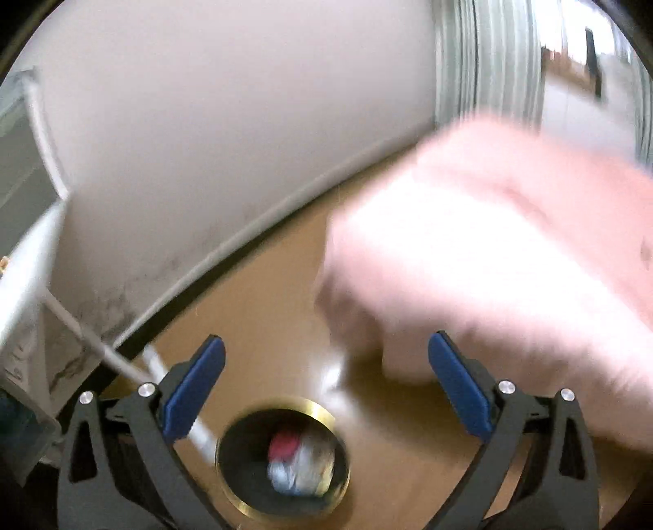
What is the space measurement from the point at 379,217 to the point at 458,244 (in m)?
0.159

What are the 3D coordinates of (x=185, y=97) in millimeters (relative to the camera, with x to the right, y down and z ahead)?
(-445, -531, 552)

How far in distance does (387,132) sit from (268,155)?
0.955 m

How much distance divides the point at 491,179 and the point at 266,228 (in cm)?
90.9

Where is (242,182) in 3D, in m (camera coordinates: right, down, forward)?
(-0.329, -0.332, 0.893)

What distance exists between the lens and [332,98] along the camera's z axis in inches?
40.20

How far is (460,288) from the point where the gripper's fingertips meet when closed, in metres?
0.288

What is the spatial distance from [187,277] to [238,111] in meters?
0.655

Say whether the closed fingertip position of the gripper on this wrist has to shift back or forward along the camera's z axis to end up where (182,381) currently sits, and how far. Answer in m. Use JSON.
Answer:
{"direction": "back", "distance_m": 0.059}

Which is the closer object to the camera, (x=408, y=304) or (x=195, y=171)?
(x=408, y=304)

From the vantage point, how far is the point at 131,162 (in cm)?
52.2

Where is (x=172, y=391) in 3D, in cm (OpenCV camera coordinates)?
(-5.1, 4.1, 6.4)

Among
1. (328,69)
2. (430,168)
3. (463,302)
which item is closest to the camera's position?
(463,302)

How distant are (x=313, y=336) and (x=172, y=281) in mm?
579

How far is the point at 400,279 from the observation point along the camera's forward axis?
0.371 metres

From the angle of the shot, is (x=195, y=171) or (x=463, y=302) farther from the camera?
(x=195, y=171)

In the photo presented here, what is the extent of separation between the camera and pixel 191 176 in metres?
0.717

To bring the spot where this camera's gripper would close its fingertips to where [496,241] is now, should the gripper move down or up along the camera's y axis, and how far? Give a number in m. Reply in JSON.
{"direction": "up", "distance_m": 0.086}

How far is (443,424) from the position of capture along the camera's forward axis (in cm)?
48.9

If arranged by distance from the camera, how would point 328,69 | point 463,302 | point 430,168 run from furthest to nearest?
point 328,69 > point 430,168 > point 463,302

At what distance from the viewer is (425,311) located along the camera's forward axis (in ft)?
1.142

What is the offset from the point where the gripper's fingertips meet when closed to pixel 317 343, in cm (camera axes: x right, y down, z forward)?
(-2.9, 17.9, 56.2)

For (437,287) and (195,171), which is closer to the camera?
(437,287)

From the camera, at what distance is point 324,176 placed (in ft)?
4.041

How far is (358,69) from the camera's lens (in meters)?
1.026

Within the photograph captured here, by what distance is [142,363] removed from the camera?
633 millimetres

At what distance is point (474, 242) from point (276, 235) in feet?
2.994
